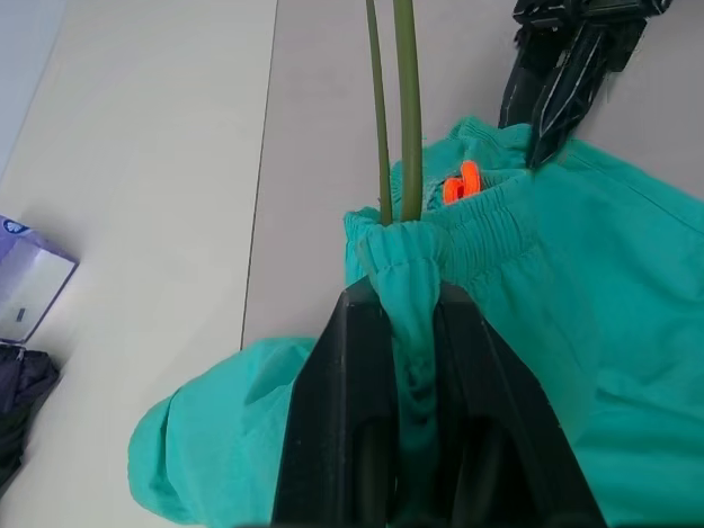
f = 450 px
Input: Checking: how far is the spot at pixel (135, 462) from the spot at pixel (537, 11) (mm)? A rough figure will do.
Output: 343 mm
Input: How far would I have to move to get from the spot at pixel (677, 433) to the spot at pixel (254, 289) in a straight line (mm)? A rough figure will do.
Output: 260 mm
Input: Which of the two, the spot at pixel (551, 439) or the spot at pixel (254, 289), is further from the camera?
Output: the spot at pixel (254, 289)
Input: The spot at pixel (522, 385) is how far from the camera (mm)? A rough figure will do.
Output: 64 mm
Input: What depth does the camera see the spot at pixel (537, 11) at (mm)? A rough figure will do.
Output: 256 mm
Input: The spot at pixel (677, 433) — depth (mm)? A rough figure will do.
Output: 193 mm
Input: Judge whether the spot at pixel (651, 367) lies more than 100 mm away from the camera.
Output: yes
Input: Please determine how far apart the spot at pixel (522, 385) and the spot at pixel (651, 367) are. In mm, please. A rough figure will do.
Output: 186 mm
